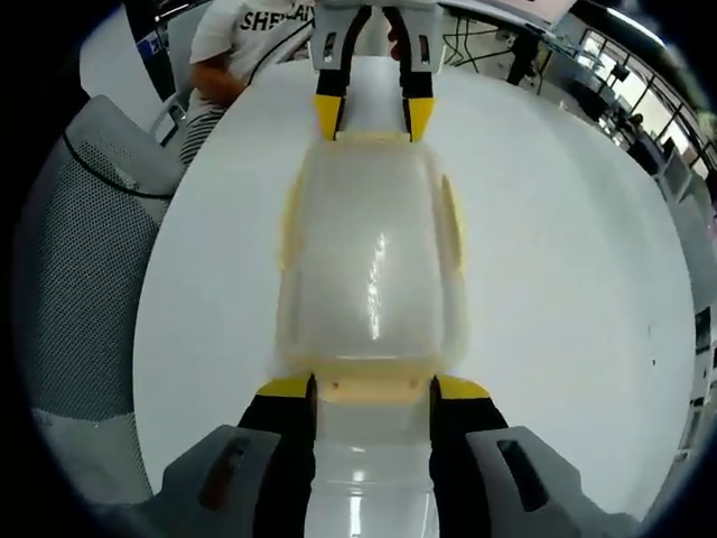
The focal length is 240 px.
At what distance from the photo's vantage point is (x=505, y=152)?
0.194 metres

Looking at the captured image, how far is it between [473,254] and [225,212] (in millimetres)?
191

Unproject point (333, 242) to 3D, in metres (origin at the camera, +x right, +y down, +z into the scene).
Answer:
(-0.022, -0.020, 0.153)

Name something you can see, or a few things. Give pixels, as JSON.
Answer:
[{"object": "seated person", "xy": [241, 34]}]

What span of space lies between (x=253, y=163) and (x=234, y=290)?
119mm

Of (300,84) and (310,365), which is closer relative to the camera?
(310,365)

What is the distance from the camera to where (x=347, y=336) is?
133 mm

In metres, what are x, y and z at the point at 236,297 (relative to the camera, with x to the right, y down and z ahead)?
(-0.087, 0.016, 0.141)

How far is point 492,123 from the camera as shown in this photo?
212 millimetres

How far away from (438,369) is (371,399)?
1.68 inches

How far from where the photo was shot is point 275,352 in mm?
130

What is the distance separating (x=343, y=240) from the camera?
6.03 inches

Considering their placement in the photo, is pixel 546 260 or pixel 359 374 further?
pixel 546 260

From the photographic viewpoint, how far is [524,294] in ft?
0.472

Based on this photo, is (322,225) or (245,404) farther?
(322,225)

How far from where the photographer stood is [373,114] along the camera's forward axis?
0.670ft

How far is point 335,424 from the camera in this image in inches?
4.58

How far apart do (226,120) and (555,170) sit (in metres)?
0.402
